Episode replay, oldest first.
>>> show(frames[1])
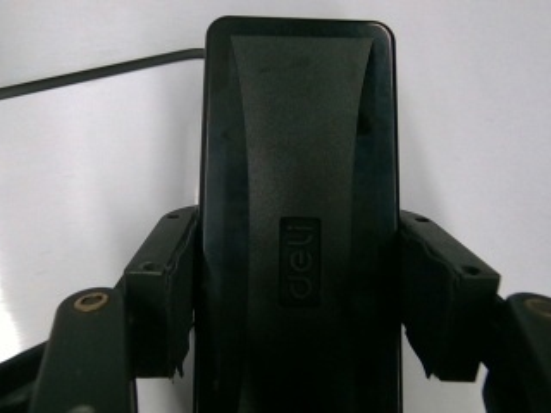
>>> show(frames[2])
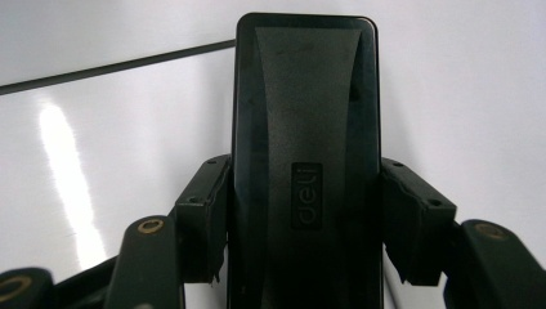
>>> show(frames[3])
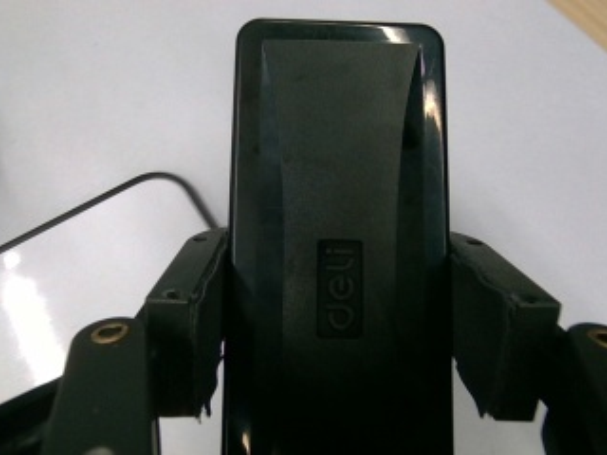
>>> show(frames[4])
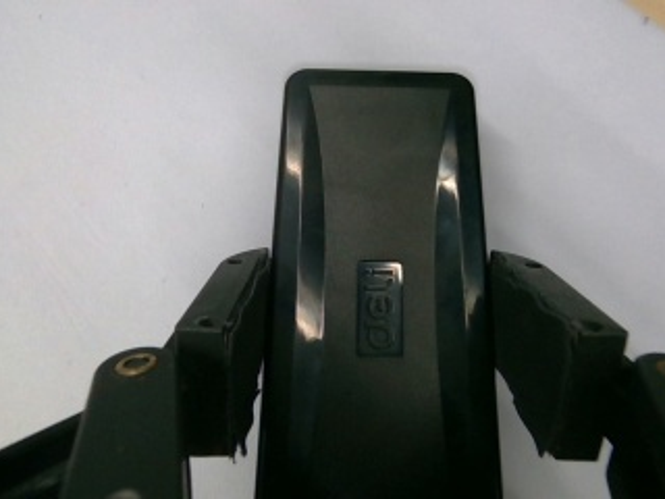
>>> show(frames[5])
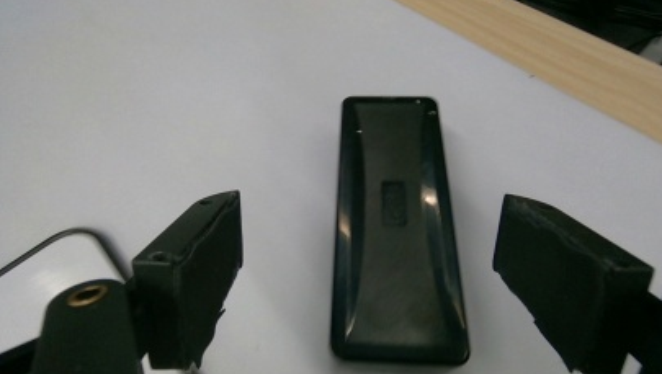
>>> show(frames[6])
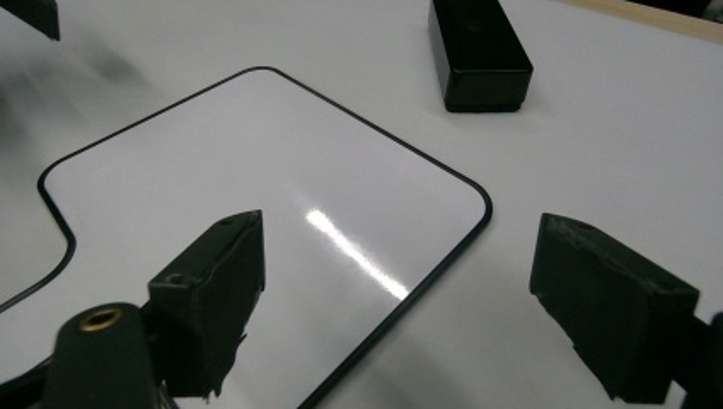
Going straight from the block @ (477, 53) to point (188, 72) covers 21.2 centimeters.
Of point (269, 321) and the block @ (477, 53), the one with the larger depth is the block @ (477, 53).
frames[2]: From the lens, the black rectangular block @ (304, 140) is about 8.0 centimeters away.
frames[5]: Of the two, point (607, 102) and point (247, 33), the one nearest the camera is point (607, 102).
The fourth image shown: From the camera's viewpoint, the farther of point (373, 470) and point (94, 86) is point (94, 86).
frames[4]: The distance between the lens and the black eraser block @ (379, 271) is 8.2 centimeters.
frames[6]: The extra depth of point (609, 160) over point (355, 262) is 3.9 centimeters.
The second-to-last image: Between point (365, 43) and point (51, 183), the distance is 21.1 centimeters.
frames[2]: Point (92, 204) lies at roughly 10.3 centimeters from the camera.
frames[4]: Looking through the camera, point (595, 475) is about 11.6 centimeters away.
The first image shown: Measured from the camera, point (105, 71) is 11.1 centimeters away.
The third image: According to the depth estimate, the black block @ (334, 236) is 7.8 centimeters from the camera.
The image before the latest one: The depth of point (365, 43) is 24.6 centimeters.
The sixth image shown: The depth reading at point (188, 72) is 28.2 centimeters.
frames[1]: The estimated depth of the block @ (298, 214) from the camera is 8.0 centimeters.
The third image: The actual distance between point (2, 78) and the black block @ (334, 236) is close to 23.2 centimeters.
